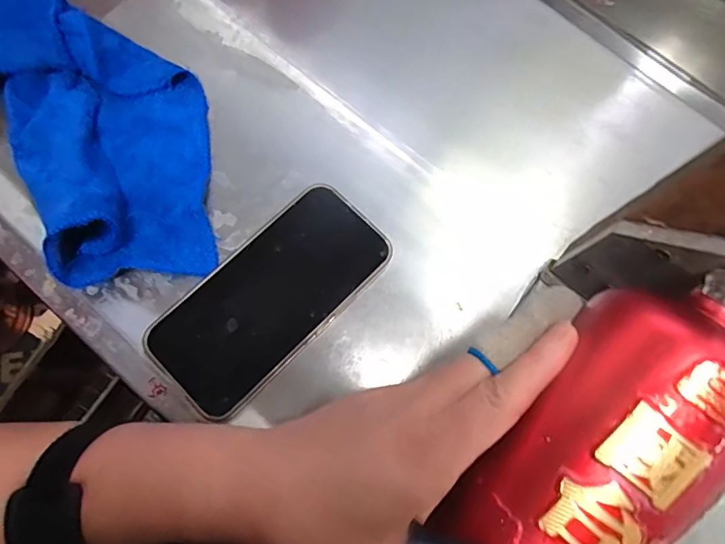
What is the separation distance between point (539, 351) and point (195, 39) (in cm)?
33.5

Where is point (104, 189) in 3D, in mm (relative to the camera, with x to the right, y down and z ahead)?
(-168, -54, 311)

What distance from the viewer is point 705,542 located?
28.6 centimetres

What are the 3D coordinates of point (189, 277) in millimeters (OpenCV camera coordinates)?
(-114, 4, 314)

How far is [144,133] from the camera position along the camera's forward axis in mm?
340

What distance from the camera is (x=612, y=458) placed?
0.579ft

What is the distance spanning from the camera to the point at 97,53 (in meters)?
0.337

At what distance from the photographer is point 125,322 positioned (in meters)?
0.303

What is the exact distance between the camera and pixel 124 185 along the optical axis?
12.72 inches

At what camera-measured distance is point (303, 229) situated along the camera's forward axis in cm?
31.4

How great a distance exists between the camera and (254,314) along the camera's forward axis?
0.297 metres

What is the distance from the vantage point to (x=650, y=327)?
19.7 cm

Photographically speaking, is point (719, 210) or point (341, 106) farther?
point (341, 106)

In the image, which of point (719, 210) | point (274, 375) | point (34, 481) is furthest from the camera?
point (274, 375)

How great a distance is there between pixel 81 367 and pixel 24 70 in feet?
1.350

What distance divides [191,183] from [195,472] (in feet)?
0.664

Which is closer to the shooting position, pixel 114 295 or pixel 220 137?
pixel 114 295

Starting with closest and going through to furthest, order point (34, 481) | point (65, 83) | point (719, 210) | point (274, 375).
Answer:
point (719, 210)
point (34, 481)
point (274, 375)
point (65, 83)

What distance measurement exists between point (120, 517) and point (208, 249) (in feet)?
0.551

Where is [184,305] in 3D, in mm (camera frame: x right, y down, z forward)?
(-112, 21, 300)

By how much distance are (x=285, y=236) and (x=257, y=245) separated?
0.75 inches

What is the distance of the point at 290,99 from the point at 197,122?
0.070m

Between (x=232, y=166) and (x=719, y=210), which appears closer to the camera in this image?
(x=719, y=210)
